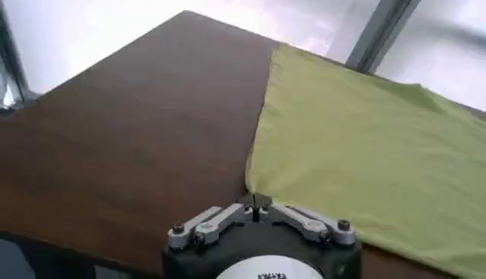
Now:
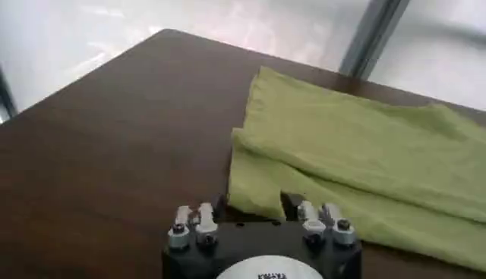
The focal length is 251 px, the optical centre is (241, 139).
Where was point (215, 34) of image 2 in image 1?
[228, 20]
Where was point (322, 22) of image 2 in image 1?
[334, 16]
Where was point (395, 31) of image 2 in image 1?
[402, 29]
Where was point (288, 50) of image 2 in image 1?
[299, 41]
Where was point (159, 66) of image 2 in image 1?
[182, 47]
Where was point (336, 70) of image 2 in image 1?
[343, 63]
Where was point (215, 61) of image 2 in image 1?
[233, 47]
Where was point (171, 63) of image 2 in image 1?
[193, 45]
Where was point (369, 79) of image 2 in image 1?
[373, 74]
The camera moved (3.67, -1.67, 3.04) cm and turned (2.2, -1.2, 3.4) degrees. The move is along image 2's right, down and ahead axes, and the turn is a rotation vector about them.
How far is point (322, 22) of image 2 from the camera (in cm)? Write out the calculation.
Same point in image 1: (334, 16)
Lens distortion: small
Corrected for the turn = (334, 16) rotated by (-2.2, 1.2, -3.4) degrees = (331, 21)
Shift in x = 331 − 322 = 9 px, too small to triangulate
Estimated depth ≈ 72.3 cm
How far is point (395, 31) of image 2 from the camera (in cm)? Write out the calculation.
Same point in image 1: (402, 29)
Lens distortion: small
Corrected for the turn = (402, 29) rotated by (-2.2, 1.2, -3.4) degrees = (400, 30)
Shift in x = 400 − 395 = 5 px, too small to triangulate
Estimated depth ≈ 72.2 cm
